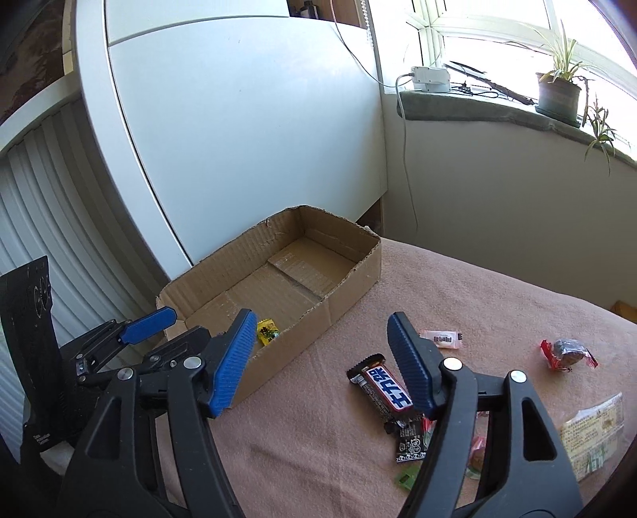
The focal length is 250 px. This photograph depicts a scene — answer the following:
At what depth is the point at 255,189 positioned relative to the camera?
1.221 feet

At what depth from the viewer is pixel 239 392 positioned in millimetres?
198

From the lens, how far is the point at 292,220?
0.388 meters

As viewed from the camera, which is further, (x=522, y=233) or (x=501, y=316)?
(x=522, y=233)

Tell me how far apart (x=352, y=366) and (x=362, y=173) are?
505 millimetres

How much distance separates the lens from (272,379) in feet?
0.757

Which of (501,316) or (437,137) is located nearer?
(501,316)

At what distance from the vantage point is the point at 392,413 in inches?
6.61

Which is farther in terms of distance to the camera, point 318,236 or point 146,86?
point 318,236

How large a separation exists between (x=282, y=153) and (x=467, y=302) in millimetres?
360

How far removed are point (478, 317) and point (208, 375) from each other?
11.09 inches

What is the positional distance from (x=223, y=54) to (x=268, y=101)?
11.0 cm

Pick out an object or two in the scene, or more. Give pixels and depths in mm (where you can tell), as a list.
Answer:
- pink tablecloth (477, 287): 270 mm
- red-wrapped candy (569, 352)

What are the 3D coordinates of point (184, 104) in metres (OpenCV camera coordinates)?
(-0.170, -0.186, 0.233)

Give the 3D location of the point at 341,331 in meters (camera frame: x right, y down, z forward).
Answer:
(0.024, 0.090, 0.266)

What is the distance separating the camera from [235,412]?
0.202m

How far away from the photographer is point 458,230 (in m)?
0.639

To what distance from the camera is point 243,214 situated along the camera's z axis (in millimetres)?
370
